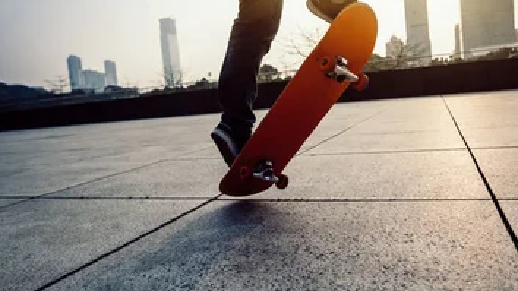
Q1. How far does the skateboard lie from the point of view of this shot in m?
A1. 1.43 m

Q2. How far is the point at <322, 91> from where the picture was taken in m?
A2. 1.43 m

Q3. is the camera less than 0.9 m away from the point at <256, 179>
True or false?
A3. false

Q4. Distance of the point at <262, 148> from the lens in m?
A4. 1.42 m

